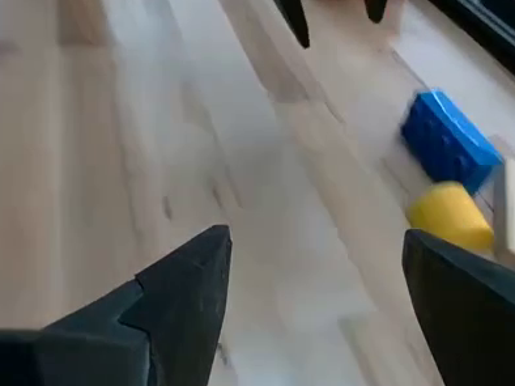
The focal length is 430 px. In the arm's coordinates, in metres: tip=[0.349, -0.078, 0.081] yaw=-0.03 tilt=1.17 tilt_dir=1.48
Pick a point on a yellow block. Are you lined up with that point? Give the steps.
Yellow block: at (445, 213)
Going straight down, the gripper lands at: (277, 376)
Gap right in the picture ≈ 0.085 m
Gap up in the picture ≈ 0.079 m
Picture right, in the arm's axes = (cos(yaw), sin(yaw)) = (cos(-0.03), sin(-0.03)) = (1.000, -0.030)
Picture up, in the arm's axes = (-sin(yaw), cos(yaw)) = (0.030, 1.000)
Move = gap right · picture right + gap up · picture up = 0.085 · (1.000, -0.030) + 0.079 · (0.030, 1.000) = (0.087, 0.076) m
Target = tip + move = (0.349, -0.078) + (0.087, 0.076) = (0.436, -0.002) m
Length of the move = √(0.087² + 0.076²) = 0.116 m
Lined up (within 0.02 m)? 0.116 ≥ 0.02, so no
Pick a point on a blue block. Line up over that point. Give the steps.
Blue block: at (459, 157)
Going straight down, the gripper lands at: (277, 376)
Gap right in the picture ≈ 0.102 m
Gap up in the picture ≈ 0.118 m
Picture right, in the arm's axes = (cos(yaw), sin(yaw)) = (cos(-0.03), sin(-0.03)) = (1.000, -0.030)
Picture up, in the arm's axes = (-sin(yaw), cos(yaw)) = (0.030, 1.000)
Move = gap right · picture right + gap up · picture up = 0.102 · (1.000, -0.030) + 0.118 · (0.030, 1.000) = (0.106, 0.115) m
Target = tip + move = (0.349, -0.078) + (0.106, 0.115) = (0.455, 0.037) m
Length of the move = √(0.106² + 0.115²) = 0.156 m
Already lined up (within 0.02 m)? 0.156 ≥ 0.02, so no
